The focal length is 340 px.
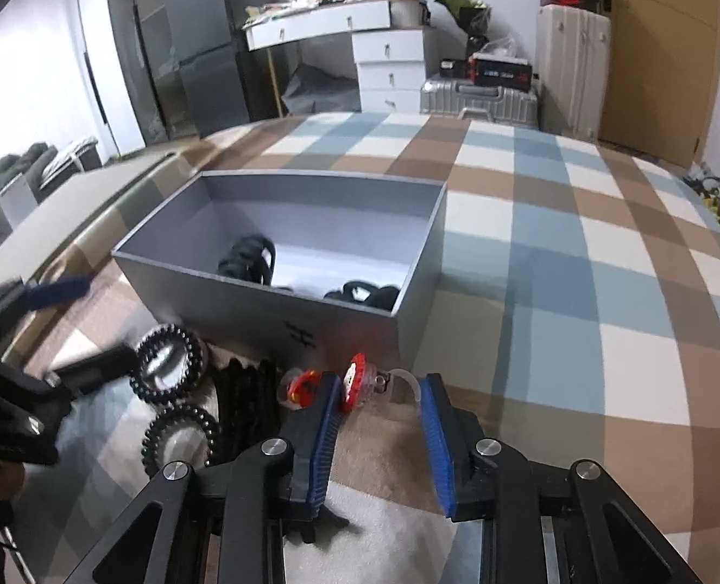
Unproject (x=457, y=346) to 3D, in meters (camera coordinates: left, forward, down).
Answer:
(-0.051, 0.170, 0.029)

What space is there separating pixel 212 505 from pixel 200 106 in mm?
2295

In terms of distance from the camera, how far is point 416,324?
149mm

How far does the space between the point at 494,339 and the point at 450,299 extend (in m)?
0.037

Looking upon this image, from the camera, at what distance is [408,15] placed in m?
1.108

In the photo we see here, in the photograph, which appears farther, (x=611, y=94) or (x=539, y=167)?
(x=611, y=94)

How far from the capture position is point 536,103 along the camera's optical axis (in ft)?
3.245

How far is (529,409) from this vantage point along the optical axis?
0.138 metres

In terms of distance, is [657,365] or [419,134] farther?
[419,134]

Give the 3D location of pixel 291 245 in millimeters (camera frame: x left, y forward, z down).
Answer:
(51, 242, -34)

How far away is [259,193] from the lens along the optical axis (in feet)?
0.716

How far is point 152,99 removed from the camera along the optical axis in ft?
6.121

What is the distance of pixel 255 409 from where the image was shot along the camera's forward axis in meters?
0.146

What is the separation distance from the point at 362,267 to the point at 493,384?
0.112 m

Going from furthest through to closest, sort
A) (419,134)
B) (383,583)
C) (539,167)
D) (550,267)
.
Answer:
1. (419,134)
2. (539,167)
3. (550,267)
4. (383,583)

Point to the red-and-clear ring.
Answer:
[355,386]

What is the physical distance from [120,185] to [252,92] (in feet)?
5.601

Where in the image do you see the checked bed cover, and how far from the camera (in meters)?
[591, 299], 0.179 meters

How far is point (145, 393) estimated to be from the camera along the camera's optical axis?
154 millimetres

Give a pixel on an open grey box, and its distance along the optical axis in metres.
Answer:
(243, 299), 0.136 metres
